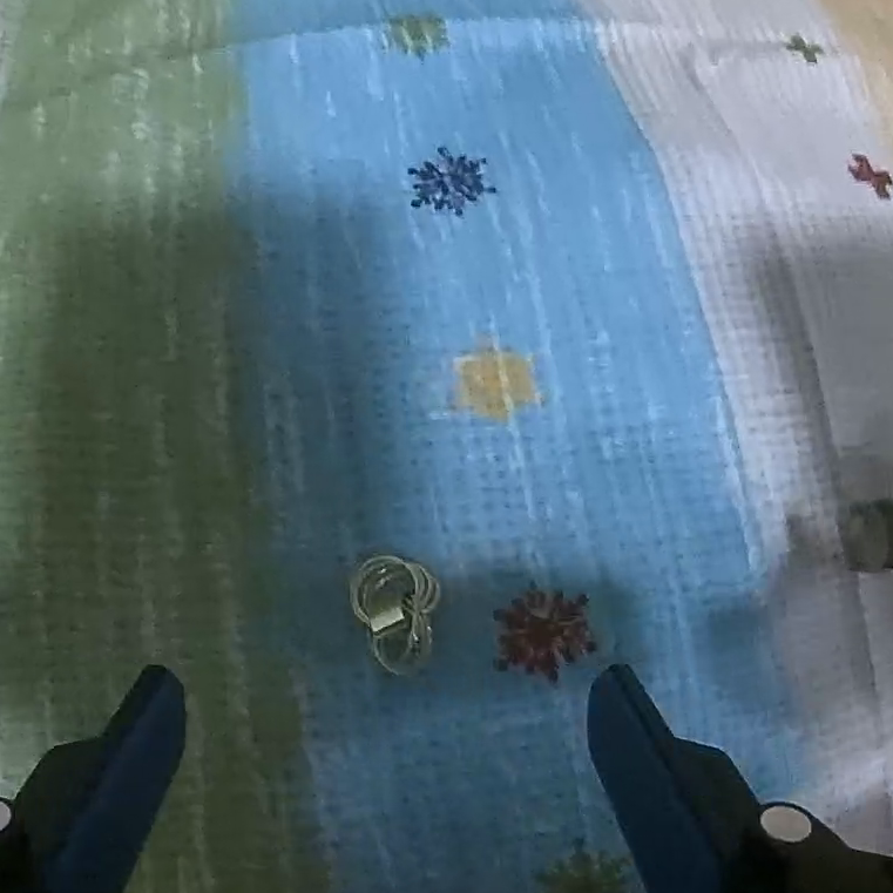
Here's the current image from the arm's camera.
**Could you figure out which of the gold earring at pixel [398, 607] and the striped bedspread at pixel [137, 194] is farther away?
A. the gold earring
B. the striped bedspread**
B. the striped bedspread

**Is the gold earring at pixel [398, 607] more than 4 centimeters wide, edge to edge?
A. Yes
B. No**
B. No

